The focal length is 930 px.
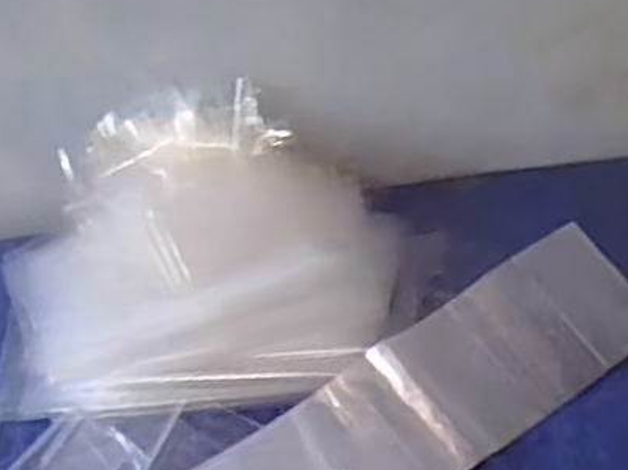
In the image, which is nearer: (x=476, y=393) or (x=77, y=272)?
(x=476, y=393)

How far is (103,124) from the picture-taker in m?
0.768

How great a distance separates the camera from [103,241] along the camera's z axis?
0.717 meters

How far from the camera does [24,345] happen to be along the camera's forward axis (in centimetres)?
66.2

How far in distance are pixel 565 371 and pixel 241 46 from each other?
14.12 inches

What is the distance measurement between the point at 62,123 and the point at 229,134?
0.444 ft

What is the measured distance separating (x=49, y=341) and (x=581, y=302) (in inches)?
14.60

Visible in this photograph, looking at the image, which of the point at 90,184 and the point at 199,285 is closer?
the point at 199,285

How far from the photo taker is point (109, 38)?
2.430 ft

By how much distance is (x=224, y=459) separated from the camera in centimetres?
58.0

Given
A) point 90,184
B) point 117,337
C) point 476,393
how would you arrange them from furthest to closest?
point 90,184, point 117,337, point 476,393

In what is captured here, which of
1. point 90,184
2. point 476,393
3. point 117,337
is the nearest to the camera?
point 476,393

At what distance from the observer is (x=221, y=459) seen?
0.580 m

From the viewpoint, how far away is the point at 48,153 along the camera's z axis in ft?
2.513

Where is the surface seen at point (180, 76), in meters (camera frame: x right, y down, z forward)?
(-0.108, -0.128, 0.756)

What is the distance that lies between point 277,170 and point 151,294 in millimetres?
145

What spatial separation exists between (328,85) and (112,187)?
0.190 metres

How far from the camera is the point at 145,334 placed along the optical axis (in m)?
0.649

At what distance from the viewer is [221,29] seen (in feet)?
2.441

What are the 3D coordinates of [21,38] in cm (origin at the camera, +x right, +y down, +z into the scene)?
(-22.6, -15.2, 73.3)

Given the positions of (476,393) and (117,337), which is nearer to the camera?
(476,393)

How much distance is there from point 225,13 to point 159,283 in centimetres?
22.3

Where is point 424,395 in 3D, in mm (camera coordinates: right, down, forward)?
(70, 102, 585)
